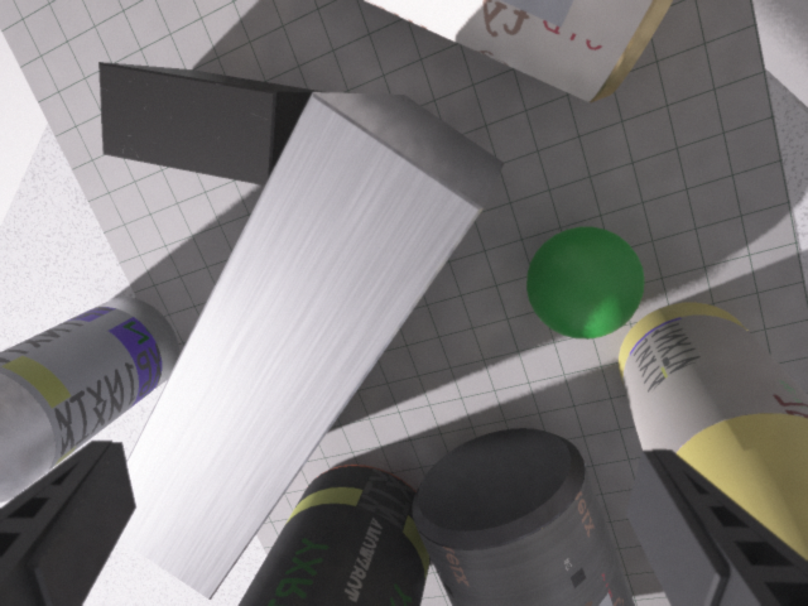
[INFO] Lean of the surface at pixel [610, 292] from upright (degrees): 68 deg
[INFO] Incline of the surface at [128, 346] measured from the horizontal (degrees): 90 deg
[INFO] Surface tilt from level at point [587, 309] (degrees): 9 deg
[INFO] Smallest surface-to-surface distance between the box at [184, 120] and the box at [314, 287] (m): 0.014 m
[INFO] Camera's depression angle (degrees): 67 deg
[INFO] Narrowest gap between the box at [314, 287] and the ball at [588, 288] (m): 0.029 m
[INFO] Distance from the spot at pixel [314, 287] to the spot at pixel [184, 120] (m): 0.088 m
